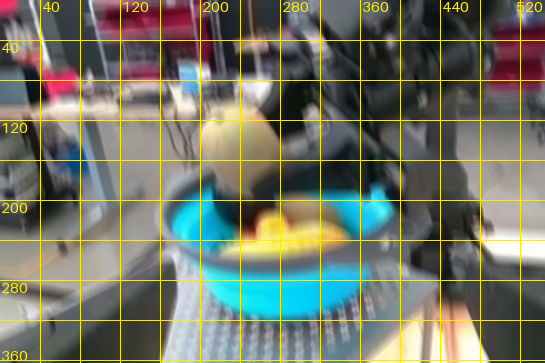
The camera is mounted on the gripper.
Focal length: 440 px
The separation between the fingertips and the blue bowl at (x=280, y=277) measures 179mm.
